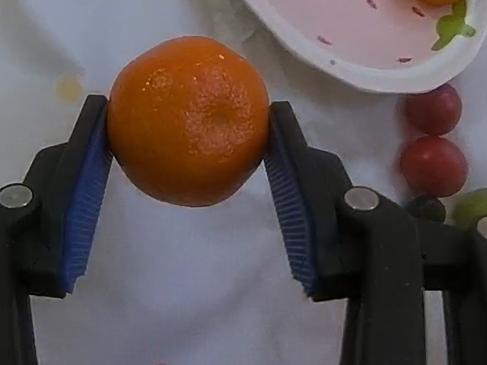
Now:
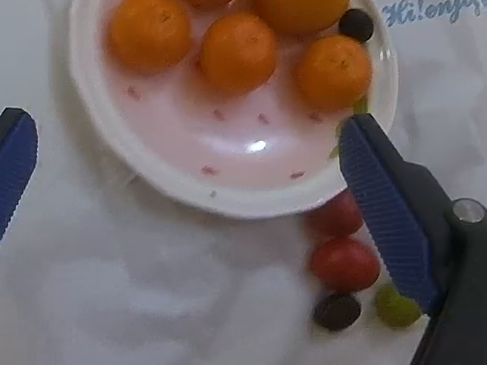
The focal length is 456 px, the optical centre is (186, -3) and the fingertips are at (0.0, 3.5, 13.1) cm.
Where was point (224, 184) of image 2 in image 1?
[338, 55]
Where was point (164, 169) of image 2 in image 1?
[286, 27]
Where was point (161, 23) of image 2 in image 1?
out of view
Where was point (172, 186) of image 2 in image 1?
[295, 44]
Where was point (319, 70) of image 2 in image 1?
out of view
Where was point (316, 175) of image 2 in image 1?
[422, 63]
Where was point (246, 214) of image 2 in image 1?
[363, 87]
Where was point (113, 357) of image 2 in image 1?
[202, 244]
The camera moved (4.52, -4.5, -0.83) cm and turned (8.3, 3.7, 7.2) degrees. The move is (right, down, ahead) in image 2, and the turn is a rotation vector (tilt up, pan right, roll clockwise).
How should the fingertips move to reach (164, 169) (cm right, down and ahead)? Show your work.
Match in image 1: (286, 27)
Lens distortion: small
Without the rotation = (286, 27) rotated by (-8.3, -3.7, -7.2) degrees = (264, 82)
Disparity in x = 264 - 164 = 100 px
Pixels from centre = 264 - 186 = 78 px
Depth = (focal length × move right - pixels from centre × move ahead) / disparity = (456 × 4.52 - 78 × (-0.83)) / 100 = (2061.12 - (-64.74)) / 100 = 2125.86 / 100 = 21.3 cm
Right of the camera ≈ -1.1 cm
Down from the camera ≈ 8.5 cm
Offset = (right, down, depth) - fingertips = (-1.1, 8.5, 21.3) - (0.0, 3.5, 13.1) = (-1.1, 5.0, 8.2) cm
Between the fingers? no
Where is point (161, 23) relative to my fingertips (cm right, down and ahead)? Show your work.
Match in image 1: out of view, so can't triangulate
Estimated depth ≈ 23.4 cm
Right of the camera = (x - centre x) × depth / focal length = (161 - 186) × 23.4 / 456 = -1.3 cm
Down from the camera = (y - centre y) × depth / focal length = (23 - (-3)) × 23.4 / 456 = 1.3 cm
Offset = (right, down, depth) - fingertips = (-1.3, 1.3, 23.4) - (0.0, 3.5, 13.1) = (-1.3, -2.2, 10.3) cm
Between the fingers? no
